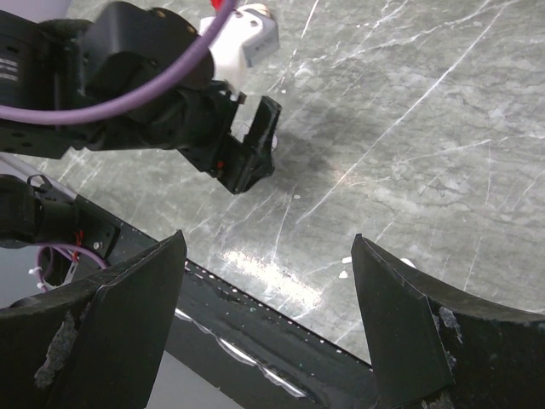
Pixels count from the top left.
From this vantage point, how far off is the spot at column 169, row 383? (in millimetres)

427 millimetres

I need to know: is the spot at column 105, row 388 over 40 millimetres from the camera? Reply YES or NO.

YES

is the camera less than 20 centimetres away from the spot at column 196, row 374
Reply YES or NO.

NO

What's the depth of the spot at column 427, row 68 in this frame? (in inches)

14.8 inches

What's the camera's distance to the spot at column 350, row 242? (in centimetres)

37.7 centimetres

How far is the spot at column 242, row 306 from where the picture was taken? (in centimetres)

41.1 centimetres

